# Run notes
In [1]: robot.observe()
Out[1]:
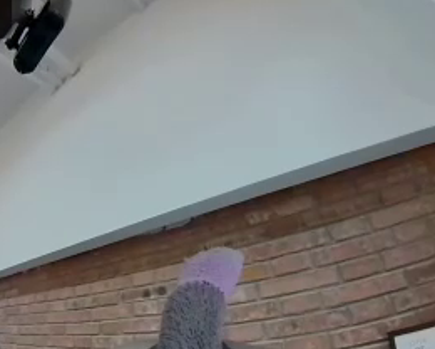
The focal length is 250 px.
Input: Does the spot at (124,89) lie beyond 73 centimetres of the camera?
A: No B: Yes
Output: B
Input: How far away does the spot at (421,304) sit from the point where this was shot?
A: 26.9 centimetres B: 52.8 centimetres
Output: B
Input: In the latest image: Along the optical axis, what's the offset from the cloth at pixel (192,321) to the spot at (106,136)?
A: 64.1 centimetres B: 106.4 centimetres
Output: B
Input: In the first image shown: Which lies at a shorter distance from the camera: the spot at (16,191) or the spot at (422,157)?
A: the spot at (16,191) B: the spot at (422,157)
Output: B
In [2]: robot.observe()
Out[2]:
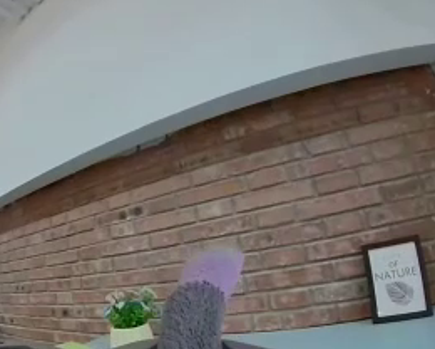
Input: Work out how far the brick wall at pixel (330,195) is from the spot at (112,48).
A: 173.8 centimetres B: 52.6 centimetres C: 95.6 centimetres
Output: C
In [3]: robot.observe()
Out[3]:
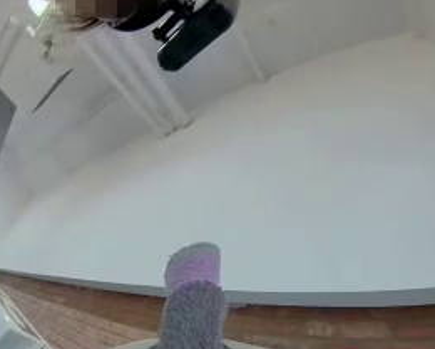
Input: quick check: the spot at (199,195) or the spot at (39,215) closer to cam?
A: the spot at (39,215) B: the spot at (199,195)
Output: B
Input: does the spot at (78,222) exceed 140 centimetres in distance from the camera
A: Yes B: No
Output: A
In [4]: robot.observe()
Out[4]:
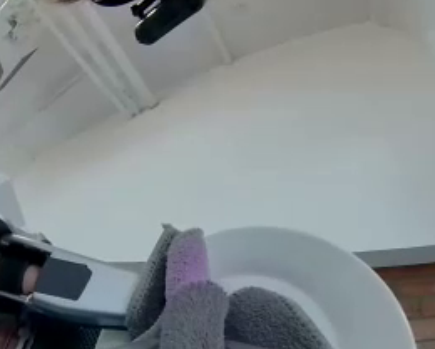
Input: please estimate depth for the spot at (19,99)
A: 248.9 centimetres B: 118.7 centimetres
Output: A
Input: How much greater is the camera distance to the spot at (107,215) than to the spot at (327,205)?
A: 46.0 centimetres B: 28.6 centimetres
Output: A
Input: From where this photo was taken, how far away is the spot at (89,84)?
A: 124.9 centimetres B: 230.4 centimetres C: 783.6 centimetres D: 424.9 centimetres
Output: B
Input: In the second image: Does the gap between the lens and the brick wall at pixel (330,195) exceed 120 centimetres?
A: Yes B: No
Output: B
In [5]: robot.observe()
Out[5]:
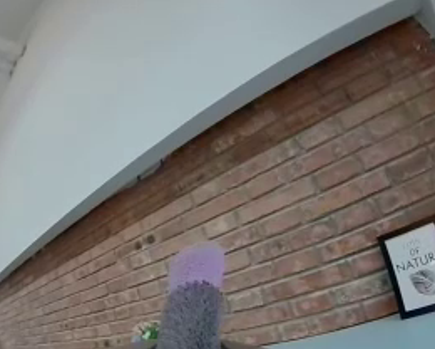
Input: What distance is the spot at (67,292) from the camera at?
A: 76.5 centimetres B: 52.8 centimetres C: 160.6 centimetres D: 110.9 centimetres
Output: D
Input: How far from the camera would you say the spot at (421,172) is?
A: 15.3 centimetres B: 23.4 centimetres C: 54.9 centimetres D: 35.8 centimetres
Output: C
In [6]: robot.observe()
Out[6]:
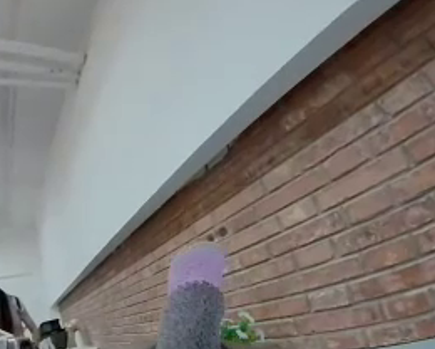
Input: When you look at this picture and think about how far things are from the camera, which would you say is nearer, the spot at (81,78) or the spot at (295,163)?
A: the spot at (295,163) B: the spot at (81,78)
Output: A
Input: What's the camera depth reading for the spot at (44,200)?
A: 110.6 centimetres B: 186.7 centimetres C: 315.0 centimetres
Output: C
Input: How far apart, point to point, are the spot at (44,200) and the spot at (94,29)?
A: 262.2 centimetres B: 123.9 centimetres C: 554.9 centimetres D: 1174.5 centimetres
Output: A
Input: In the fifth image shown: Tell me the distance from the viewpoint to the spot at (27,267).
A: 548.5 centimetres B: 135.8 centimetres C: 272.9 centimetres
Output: B
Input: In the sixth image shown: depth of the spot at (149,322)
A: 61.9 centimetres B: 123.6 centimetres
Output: B
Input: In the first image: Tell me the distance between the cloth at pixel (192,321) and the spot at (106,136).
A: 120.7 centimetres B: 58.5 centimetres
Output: A
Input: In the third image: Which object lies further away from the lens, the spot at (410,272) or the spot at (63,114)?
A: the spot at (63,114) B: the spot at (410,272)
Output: A
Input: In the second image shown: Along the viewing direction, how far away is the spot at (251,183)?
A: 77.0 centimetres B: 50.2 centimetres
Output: A
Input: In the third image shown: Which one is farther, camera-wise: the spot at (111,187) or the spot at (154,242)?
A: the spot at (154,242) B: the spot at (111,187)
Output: B
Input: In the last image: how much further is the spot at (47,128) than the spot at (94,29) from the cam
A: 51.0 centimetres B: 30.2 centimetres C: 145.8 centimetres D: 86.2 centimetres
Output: D
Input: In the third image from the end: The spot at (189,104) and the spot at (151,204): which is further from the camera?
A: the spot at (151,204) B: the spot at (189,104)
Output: B
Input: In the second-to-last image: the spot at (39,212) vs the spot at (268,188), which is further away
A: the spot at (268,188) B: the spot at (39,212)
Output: B
